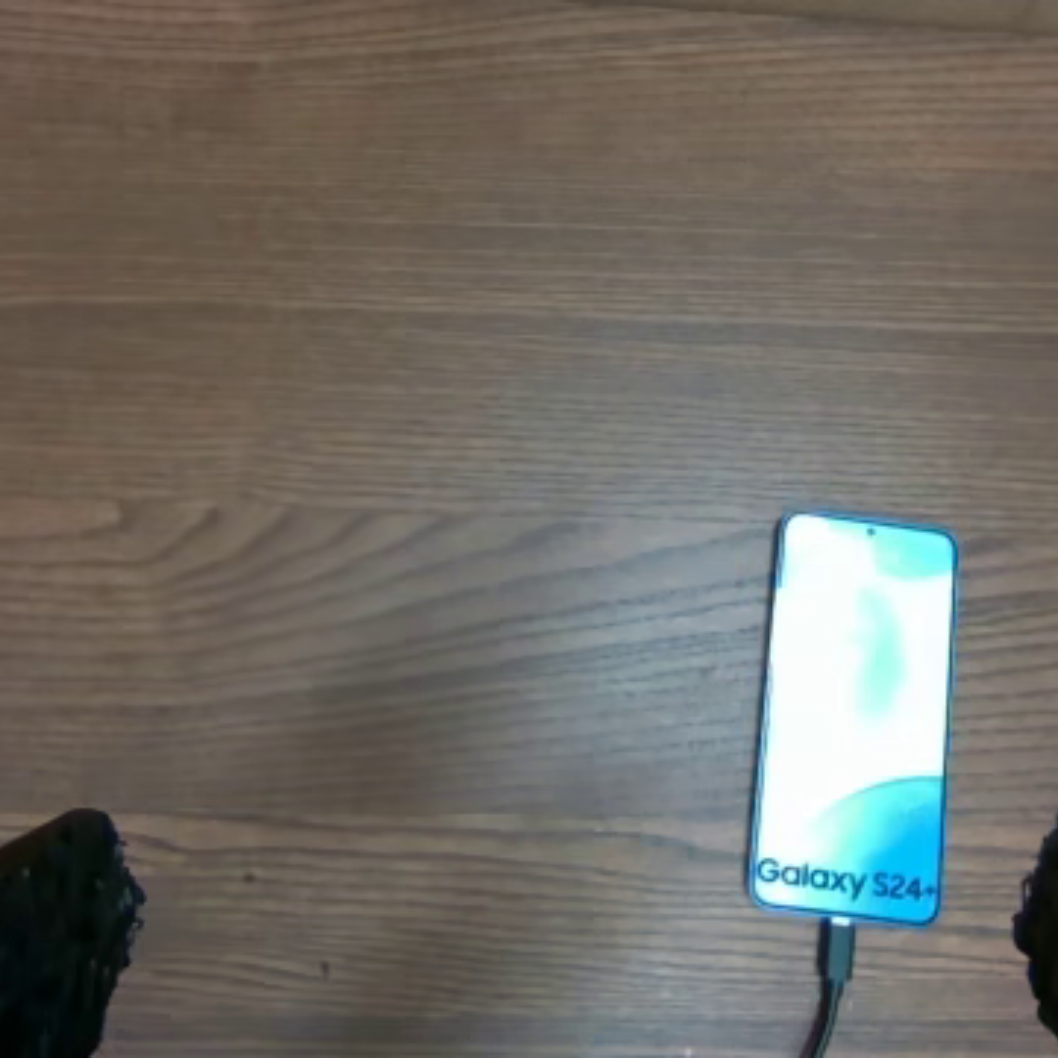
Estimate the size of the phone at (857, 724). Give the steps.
Real size ≈ 15.6 cm
Edge pixels: (842, 914), (875, 521)
Size in the image = √((875 − 842)² + (914 − 521)²) = 394 px
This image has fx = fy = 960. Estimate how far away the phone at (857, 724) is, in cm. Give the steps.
Depth = focal length × real size / size in the image = 960 × 15.6 / 394 = 38.0 cm
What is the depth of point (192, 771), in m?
0.37
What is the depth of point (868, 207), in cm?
44.3
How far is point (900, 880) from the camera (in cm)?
36.9
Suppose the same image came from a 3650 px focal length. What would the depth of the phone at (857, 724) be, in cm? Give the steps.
Depth = focal length × real size / size in the image = 3650 × 15.6 / 394 = 144.5 cm
